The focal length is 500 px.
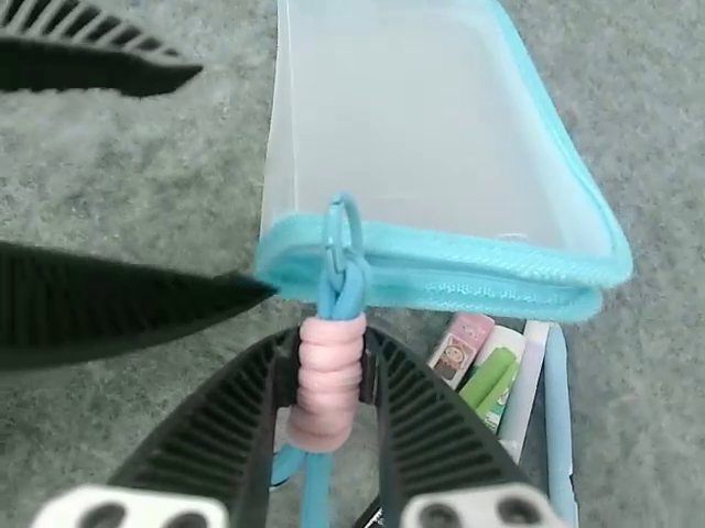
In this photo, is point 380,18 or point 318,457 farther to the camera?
point 380,18

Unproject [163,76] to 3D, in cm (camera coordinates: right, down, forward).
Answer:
(-5.3, -5.0, 13.1)

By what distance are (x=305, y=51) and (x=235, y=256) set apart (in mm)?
116

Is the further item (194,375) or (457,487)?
(194,375)

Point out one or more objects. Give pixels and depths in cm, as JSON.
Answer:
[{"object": "loose stationery", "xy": [485, 369], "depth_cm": 21.9}]

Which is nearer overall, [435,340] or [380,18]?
[435,340]

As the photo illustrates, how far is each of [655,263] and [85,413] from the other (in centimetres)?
28.8

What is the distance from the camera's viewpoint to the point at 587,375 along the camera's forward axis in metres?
0.249

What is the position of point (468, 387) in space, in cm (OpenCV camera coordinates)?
(4.6, 5.4, 21.6)

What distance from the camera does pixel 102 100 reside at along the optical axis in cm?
23.9

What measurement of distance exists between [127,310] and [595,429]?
0.743 ft

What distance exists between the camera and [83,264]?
0.317ft

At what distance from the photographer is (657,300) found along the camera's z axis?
26.6cm

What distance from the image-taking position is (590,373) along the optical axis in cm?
24.9

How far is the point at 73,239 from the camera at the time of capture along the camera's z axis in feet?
0.728

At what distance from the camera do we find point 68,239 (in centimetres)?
22.2

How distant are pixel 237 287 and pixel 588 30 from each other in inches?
11.24

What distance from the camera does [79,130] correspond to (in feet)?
0.767
